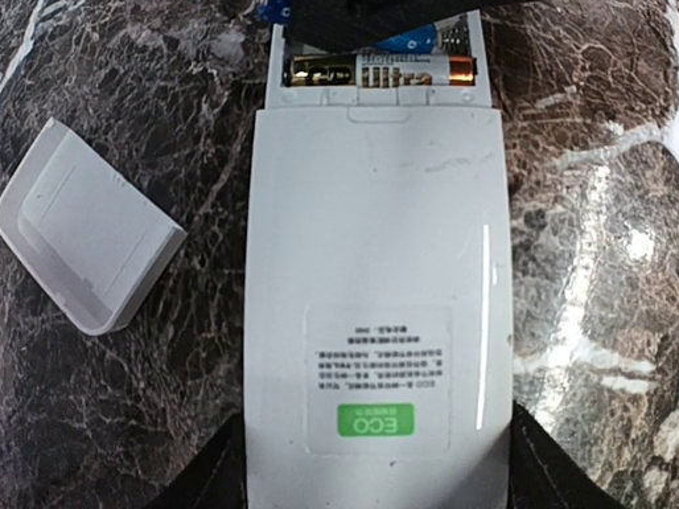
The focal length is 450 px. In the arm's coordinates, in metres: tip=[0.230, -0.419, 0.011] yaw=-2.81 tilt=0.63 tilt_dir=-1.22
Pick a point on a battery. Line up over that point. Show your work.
Battery: at (365, 69)
Where the gripper would land: (377, 433)
Error right in the picture ≈ -0.002 m
Error up in the picture ≈ 0.081 m
Picture right, in the arm's axes = (cos(yaw), sin(yaw)) = (cos(-2.81), sin(-2.81)) = (-0.946, -0.326)
Picture up, in the arm's axes = (-sin(yaw), cos(yaw)) = (0.326, -0.946)
Move = error right × picture right + error up × picture up = -0.002 × (-0.946, -0.326) + 0.081 × (0.326, -0.946) = (0.028, -0.076) m
Target = tip + move = (0.230, -0.419) + (0.028, -0.076) = (0.258, -0.495) m
Length of the move = √(0.028² + (-0.076)²) = 0.081 m
Lined up before moving (within 0.02 m)? 0.081 ≥ 0.02, so no
